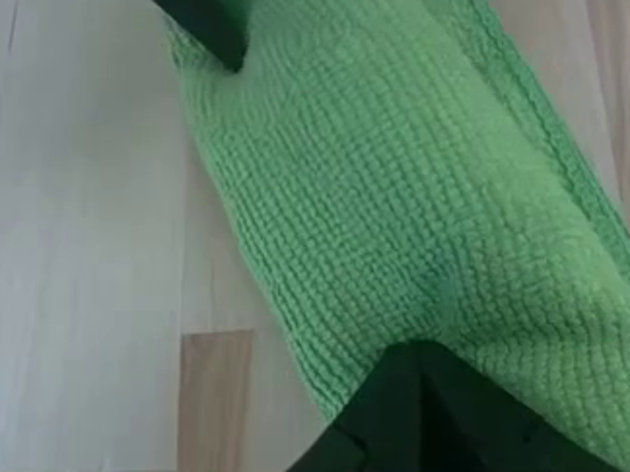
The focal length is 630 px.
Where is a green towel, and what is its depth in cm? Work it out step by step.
Location: (428, 226)
Edges: (283, 324), (570, 139)
Size in the image = √((570 - 283)² + (324 - 139)²) = 341 px
Real size ≈ 6.4 cm
Distance from the camera = focal length × real size / size in the image = 630 × 6.4 / 341 = 11.8 cm
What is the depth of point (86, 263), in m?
0.126
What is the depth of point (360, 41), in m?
0.119
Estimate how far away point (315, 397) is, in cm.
11.1
